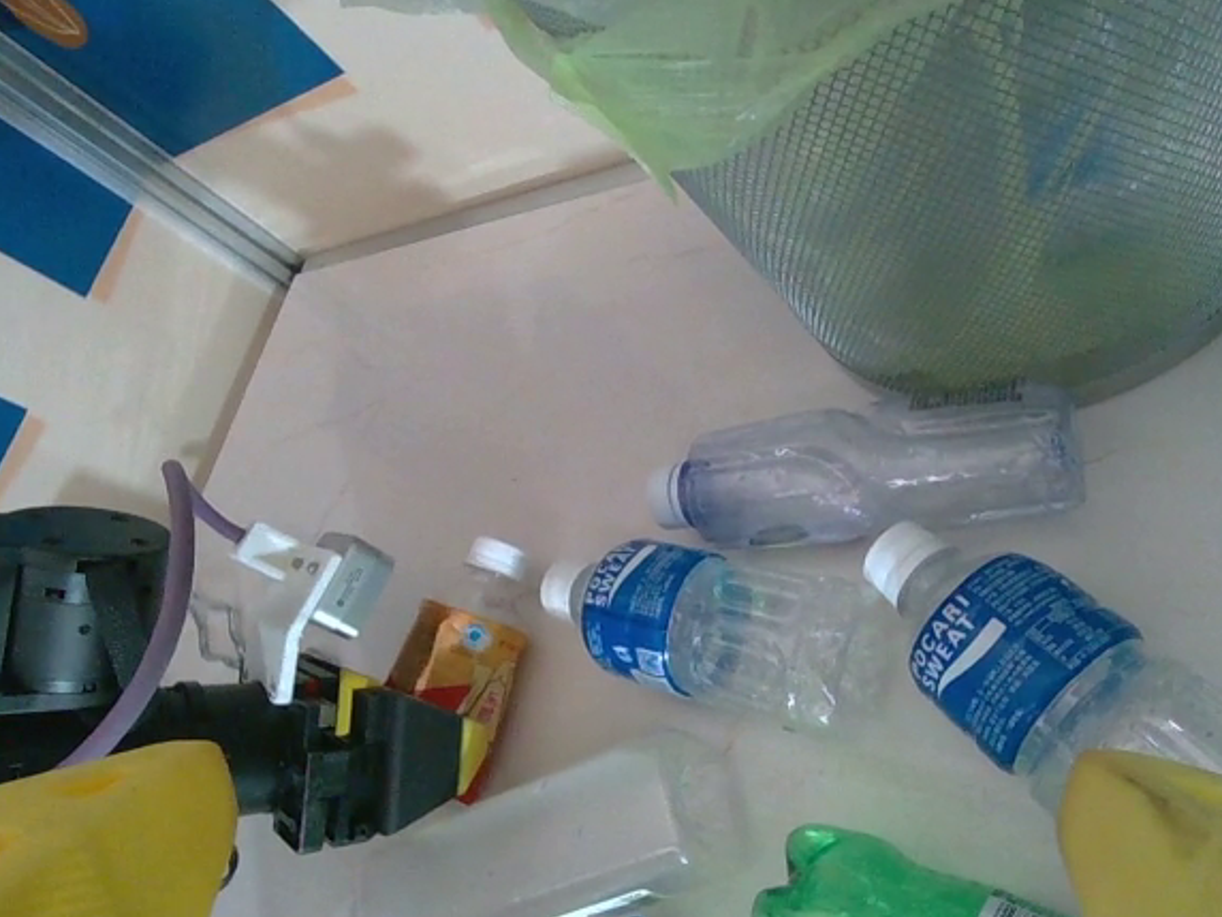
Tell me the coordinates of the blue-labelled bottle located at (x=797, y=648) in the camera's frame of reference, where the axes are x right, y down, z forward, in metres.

(0.059, 0.058, 0.304)

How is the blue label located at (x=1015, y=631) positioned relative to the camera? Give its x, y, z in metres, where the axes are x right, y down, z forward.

(0.120, 0.046, 0.264)

